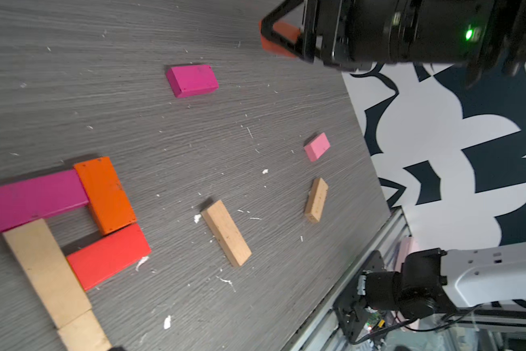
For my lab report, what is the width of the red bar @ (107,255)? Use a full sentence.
The span of the red bar @ (107,255) from edge to edge is 3.1 centimeters.
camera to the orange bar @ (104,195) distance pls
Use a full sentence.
The camera depth at the orange bar @ (104,195) is 23.7 centimeters.
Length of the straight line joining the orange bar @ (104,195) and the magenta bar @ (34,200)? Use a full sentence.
Between the orange bar @ (104,195) and the magenta bar @ (34,200), the distance is 4.8 centimeters.
